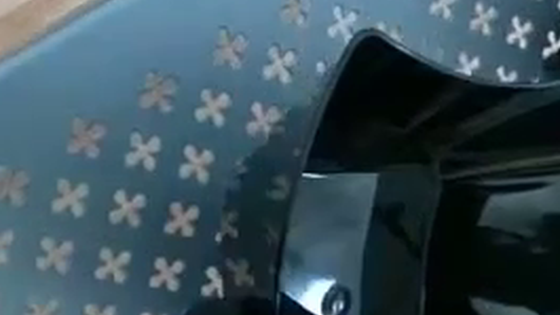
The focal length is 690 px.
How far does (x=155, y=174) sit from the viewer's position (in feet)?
0.439

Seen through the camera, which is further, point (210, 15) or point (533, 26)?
point (533, 26)

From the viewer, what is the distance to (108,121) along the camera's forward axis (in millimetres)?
127

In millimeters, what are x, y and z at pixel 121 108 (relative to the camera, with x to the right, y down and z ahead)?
(-30, -9, 128)

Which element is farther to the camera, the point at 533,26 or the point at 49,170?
the point at 533,26

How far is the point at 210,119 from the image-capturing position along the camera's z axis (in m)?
0.138

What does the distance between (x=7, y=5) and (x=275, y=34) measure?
0.526 ft

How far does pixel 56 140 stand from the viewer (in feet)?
0.403

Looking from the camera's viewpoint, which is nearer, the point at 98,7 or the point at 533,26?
the point at 98,7

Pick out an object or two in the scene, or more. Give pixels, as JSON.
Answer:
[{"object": "glossy black polygonal mini plate", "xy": [484, 254]}]

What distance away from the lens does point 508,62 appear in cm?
17.2

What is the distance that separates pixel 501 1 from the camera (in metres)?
0.168

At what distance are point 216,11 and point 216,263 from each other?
5.1cm

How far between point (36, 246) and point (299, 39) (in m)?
0.067

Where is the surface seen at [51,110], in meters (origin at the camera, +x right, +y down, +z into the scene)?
(-0.042, -0.009, 0.122)

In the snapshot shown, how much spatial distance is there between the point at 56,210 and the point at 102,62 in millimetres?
29

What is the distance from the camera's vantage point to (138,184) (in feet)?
0.434

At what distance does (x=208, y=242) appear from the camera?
0.464 feet
